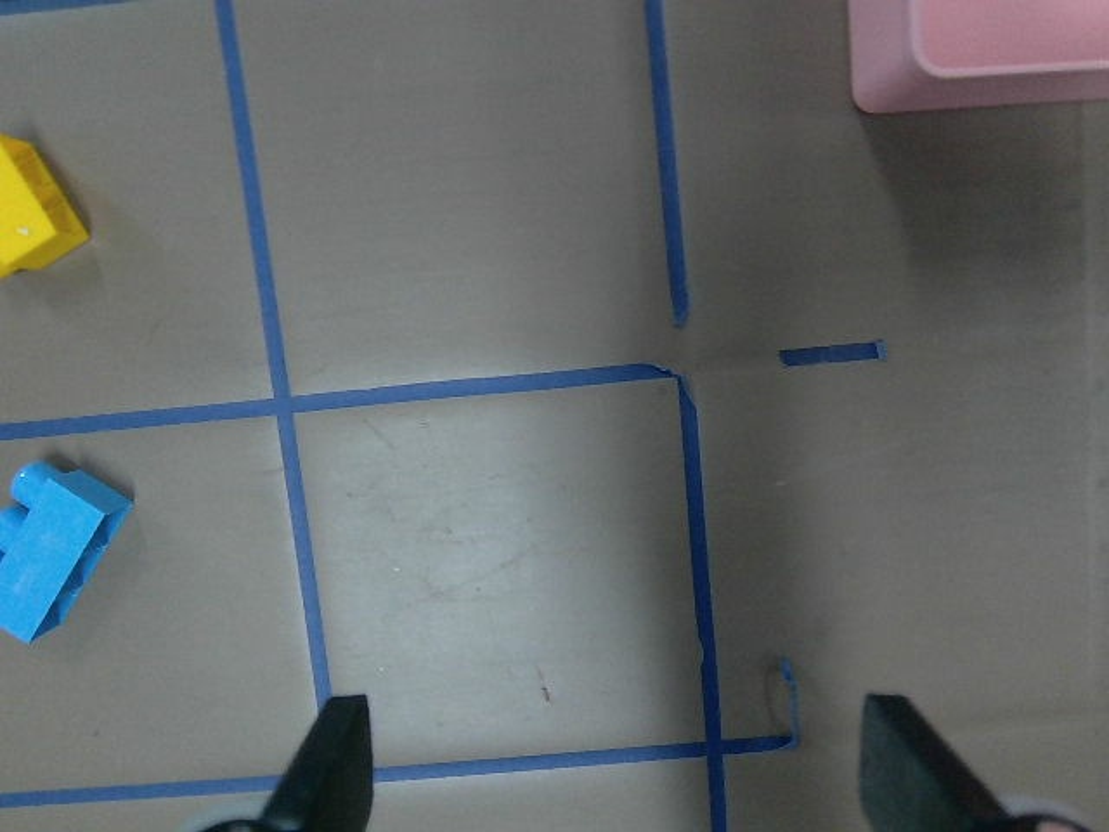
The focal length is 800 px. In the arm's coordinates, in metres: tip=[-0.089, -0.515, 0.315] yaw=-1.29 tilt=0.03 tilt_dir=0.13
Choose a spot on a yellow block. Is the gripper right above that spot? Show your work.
Yellow block: at (40, 226)
Spot straight below the gripper: (582, 470)
Error right in the image ≈ -0.293 m
Error up in the image ≈ 0.146 m
Image right, in the arm's axes = (cos(yaw), sin(yaw)) = (cos(-1.29), sin(-1.29)) = (0.277, -0.961)
Image up, in the arm's axes = (-sin(yaw), cos(yaw)) = (0.961, 0.277)
Move = error right × image right + error up × image up = -0.293 × (0.277, -0.961) + 0.146 × (0.961, 0.277) = (0.059, 0.322) m
New position = tip + move = (-0.089, -0.515) + (0.059, 0.322) = (-0.030, -0.193) m
Length of the move = √(0.059² + 0.322²) = 0.327 m
Lined up (within 0.02 m)? 0.327 ≥ 0.02, so no
